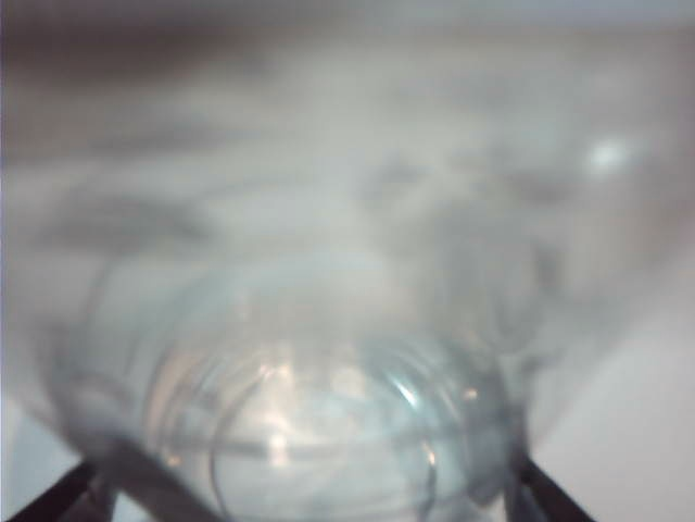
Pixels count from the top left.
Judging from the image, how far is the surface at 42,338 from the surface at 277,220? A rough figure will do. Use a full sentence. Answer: The estimated distance from the surface at 277,220 to the surface at 42,338 is 102 mm.
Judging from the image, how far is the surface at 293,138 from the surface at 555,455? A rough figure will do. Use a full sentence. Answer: The estimated distance from the surface at 555,455 to the surface at 293,138 is 187 mm.
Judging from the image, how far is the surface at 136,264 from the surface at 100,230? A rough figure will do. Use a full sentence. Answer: The estimated distance from the surface at 100,230 to the surface at 136,264 is 28 mm.
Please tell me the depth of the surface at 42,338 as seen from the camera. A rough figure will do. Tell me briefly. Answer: The camera depth at the surface at 42,338 is 191 mm.
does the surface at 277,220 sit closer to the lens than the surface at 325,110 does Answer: Yes.
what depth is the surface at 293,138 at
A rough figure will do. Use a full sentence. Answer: The camera sees the surface at 293,138 at a depth of 253 mm.
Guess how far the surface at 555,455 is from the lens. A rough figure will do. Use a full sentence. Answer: Seen from the camera, the surface at 555,455 lies at a depth of 132 mm.
